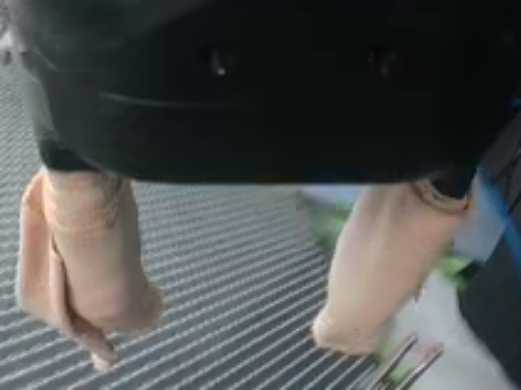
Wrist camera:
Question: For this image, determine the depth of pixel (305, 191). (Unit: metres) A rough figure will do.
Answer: Approximately 1.27 metres.

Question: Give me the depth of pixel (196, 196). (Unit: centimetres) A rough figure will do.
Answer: 100 centimetres from the camera.

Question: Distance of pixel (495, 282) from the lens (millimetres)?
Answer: Close to 1267 millimetres.

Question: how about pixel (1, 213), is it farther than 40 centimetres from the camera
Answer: Yes

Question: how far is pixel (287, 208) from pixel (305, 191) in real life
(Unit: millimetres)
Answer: Close to 122 millimetres.

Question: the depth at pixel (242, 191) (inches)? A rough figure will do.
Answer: I'd estimate 44 inches.

